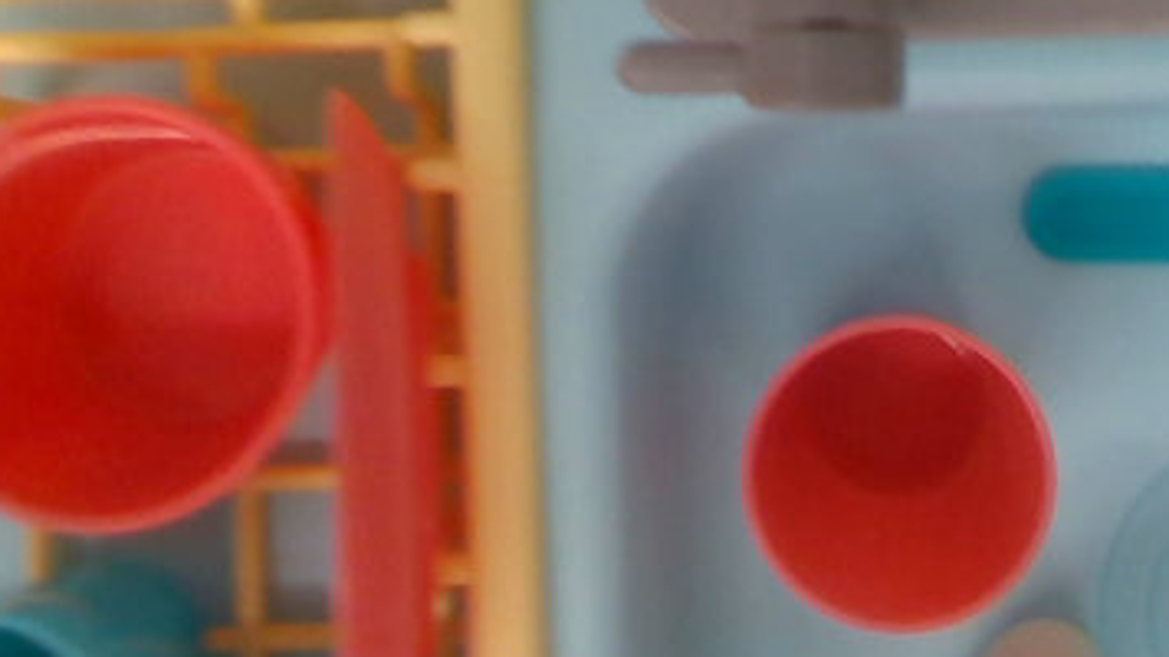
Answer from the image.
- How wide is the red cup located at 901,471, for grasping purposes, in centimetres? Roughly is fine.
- 4 cm
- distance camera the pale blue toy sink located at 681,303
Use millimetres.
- 298 mm
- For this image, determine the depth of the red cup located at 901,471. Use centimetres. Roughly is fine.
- 31 cm
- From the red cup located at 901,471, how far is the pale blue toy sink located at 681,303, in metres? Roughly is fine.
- 0.05 m
